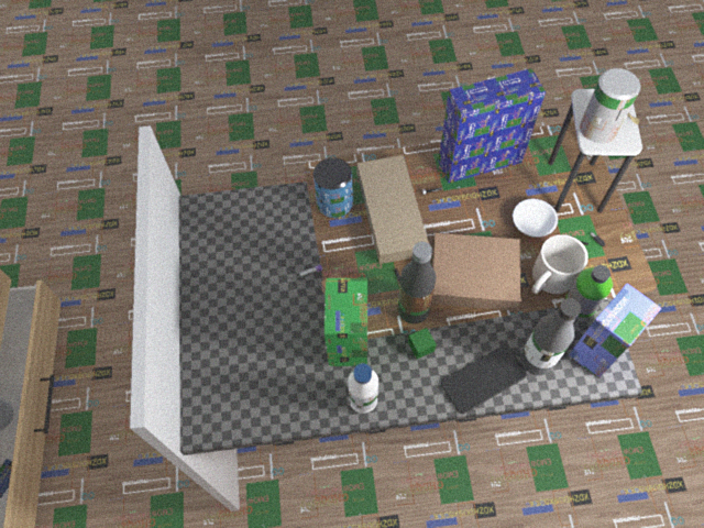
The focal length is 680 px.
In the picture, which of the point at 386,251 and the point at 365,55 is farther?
the point at 365,55

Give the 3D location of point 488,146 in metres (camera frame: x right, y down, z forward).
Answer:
(0.270, -0.231, 1.340)

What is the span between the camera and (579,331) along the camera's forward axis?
125.4 centimetres

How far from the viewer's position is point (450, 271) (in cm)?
126.6

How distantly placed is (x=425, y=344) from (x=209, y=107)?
1432mm

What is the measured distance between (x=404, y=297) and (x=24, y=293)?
3.989 ft

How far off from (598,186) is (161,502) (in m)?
1.29

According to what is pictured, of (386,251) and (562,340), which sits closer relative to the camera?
(562,340)

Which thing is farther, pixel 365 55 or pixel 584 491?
pixel 365 55

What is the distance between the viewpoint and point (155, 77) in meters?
2.38

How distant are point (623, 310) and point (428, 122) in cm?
130.3

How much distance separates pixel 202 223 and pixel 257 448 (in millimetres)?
689

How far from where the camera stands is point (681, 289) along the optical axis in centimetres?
196.1

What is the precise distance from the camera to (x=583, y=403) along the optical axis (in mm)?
1209

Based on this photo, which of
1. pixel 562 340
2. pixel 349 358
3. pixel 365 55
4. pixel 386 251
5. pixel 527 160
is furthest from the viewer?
pixel 365 55

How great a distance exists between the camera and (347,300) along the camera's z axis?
44.07 inches

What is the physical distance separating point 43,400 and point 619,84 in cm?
156.6

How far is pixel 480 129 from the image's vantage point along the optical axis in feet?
4.19

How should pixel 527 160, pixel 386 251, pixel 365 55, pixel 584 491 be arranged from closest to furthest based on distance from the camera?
pixel 386 251, pixel 527 160, pixel 584 491, pixel 365 55

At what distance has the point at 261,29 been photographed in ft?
8.13

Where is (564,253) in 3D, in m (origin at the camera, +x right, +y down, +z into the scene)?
(0.407, -0.020, 1.303)

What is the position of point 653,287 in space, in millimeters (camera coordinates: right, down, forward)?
(573, 45, 1292)

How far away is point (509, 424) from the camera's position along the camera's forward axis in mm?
1790
